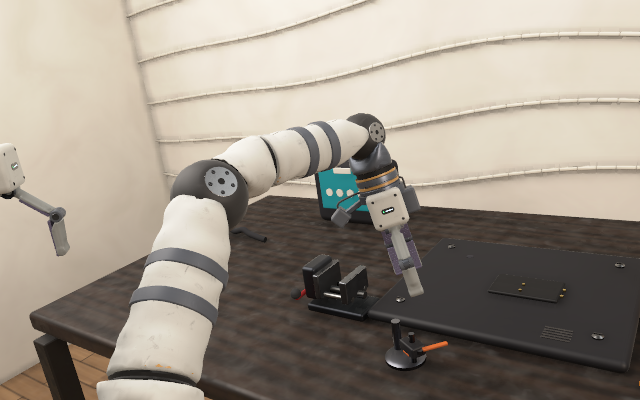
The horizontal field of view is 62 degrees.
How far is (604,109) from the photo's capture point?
168.9cm

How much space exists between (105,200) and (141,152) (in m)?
0.340

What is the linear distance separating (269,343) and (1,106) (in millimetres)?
1972

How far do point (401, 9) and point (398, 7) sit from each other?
0.047 feet

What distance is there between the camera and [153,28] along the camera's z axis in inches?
108.08

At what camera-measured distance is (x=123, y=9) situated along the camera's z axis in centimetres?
279.7

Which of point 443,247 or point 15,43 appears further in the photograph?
point 15,43

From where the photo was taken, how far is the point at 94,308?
1.302 meters

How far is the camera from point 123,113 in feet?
9.297

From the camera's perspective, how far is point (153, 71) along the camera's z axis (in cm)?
285.4

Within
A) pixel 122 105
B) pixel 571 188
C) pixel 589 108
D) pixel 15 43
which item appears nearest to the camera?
pixel 589 108

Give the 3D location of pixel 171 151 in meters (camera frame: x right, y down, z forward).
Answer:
(-0.840, -0.274, 2.986)

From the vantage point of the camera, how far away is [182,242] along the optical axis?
535 mm

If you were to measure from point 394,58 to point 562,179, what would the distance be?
0.755 metres

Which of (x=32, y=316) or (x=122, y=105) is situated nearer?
(x=32, y=316)

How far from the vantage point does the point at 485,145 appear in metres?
1.947

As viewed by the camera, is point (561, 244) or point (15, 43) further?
point (15, 43)

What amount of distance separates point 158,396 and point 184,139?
8.366ft

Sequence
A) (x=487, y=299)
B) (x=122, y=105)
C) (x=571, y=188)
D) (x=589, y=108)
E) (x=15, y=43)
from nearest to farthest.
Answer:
1. (x=487, y=299)
2. (x=589, y=108)
3. (x=571, y=188)
4. (x=15, y=43)
5. (x=122, y=105)

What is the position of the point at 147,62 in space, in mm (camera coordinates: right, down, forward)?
(-934, -744, 2858)

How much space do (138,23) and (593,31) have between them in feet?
7.187

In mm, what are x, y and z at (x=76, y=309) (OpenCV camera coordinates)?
(-605, 272, 1311)

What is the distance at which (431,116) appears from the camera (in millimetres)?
2030
